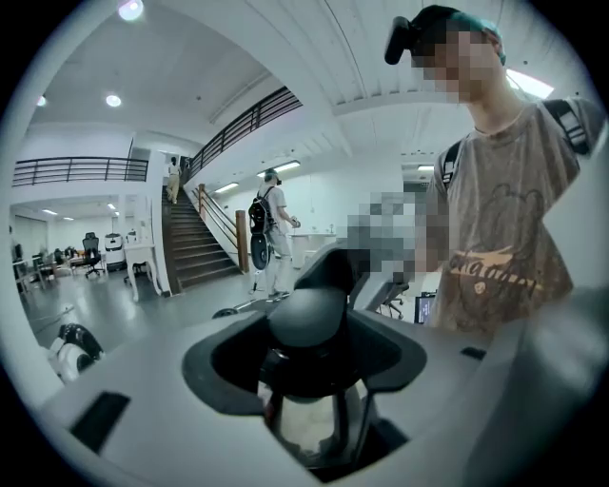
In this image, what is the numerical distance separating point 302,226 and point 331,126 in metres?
2.22

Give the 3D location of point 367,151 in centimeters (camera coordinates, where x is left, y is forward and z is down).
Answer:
(-131.3, 255.0, -189.2)

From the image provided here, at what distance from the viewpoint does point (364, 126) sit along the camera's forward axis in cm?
190.9

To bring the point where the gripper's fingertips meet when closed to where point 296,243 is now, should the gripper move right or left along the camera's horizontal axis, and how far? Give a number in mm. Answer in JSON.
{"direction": "left", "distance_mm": 184}

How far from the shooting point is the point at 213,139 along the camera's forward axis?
129.72 inches

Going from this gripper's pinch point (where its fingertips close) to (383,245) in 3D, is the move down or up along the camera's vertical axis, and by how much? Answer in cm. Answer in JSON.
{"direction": "up", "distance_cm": 4.9}

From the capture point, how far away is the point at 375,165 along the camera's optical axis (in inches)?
99.60

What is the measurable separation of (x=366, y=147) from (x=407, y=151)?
41.15 inches

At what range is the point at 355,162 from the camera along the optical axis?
2.70 metres

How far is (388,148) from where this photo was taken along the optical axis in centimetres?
234.6

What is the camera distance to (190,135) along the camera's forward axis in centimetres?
401.7

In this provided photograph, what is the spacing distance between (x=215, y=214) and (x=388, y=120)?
4.19m

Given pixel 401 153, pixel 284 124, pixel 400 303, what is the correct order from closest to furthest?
pixel 400 303
pixel 284 124
pixel 401 153

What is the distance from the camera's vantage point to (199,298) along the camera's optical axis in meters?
1.66

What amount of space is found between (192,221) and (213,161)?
167.7 centimetres

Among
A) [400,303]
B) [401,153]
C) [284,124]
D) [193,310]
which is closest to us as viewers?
[193,310]

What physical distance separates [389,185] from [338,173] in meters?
1.11

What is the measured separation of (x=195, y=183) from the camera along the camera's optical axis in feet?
12.48

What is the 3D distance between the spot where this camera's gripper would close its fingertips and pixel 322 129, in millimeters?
2641

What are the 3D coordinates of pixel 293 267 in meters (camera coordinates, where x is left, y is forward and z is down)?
(0.246, 3.136, 0.565)

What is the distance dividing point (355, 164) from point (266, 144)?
72.60 inches

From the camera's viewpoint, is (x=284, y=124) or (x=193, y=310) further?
(x=284, y=124)

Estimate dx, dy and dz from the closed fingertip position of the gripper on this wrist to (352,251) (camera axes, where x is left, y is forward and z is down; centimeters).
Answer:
(-6.2, 9.3, -4.0)

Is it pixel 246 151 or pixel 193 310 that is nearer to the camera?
pixel 193 310

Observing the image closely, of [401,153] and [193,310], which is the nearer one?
[193,310]

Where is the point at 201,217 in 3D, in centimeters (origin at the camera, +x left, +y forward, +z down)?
(296.4, 356.3, -72.0)

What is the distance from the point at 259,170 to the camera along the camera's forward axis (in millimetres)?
3730
